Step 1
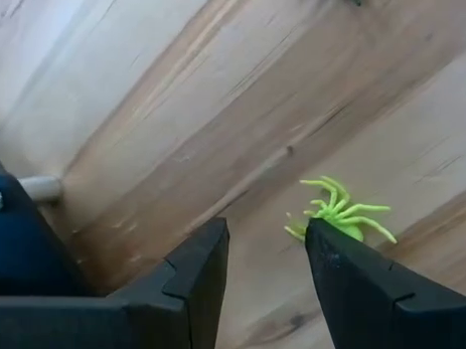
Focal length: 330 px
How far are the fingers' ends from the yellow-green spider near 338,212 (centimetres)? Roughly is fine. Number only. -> 2
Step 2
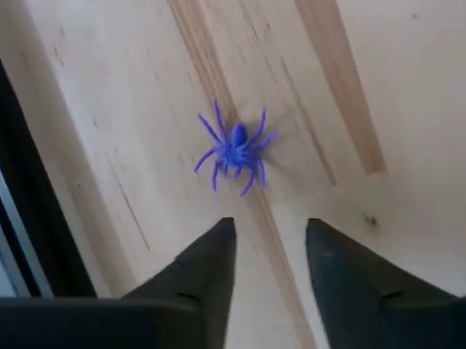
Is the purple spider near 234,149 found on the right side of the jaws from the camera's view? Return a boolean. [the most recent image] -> false
